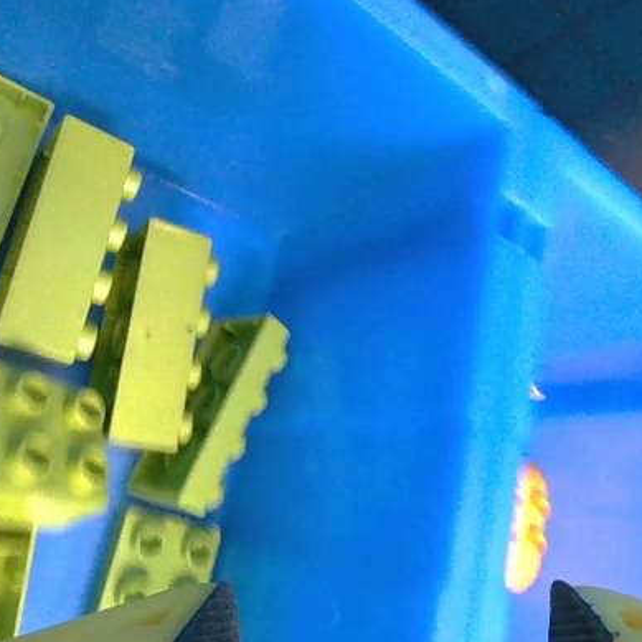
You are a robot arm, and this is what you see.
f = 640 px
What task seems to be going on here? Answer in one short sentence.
A gripper seems to be sorting toy bricks into bins by colour.
Is the divider seen at (509, 367) less than 20 centimetres from where the fingers end? Return a boolean.
true
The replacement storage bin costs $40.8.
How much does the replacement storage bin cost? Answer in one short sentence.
The replacement storage bin costs $40.8.
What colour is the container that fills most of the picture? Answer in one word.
Blue
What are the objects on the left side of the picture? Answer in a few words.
Yellow-green toy building bricks
Homework: given the wrist camera view, must the robot's hand move up or down to point directly at the green legos seen at (53, 259)?
up
